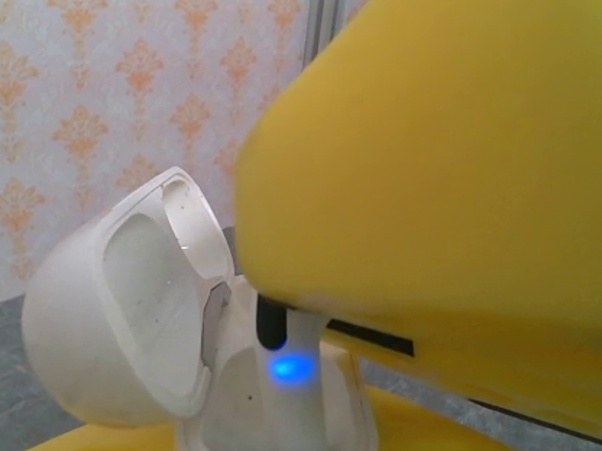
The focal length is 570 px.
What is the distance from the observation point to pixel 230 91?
0.69 metres

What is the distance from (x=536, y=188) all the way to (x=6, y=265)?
59.2cm

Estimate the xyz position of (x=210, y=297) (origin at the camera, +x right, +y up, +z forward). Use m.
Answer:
(-0.013, -0.010, 0.080)

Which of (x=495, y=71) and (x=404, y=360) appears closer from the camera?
(x=495, y=71)

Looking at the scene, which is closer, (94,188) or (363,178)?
(363,178)

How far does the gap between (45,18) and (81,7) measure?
37mm

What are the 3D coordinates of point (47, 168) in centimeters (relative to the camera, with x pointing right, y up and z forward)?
(-24.8, 5.6, 53.8)

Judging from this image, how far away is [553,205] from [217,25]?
0.66 metres

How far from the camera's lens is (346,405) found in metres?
0.07

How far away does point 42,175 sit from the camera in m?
0.54

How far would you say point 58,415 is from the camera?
0.42 metres

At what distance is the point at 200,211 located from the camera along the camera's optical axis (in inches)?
3.80

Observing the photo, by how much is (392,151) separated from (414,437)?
0.154 ft

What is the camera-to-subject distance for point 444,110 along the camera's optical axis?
3.6cm

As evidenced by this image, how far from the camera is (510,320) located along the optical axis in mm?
33

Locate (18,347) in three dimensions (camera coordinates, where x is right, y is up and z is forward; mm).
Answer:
(-249, -108, 486)

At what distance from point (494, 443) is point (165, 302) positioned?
44 mm

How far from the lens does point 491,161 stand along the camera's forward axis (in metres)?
0.03

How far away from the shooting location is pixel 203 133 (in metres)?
0.68

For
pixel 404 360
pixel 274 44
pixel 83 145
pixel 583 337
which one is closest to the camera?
pixel 583 337

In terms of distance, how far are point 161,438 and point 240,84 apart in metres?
0.67

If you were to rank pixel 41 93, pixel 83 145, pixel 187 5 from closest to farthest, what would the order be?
pixel 41 93 < pixel 83 145 < pixel 187 5

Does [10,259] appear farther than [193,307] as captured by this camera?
Yes
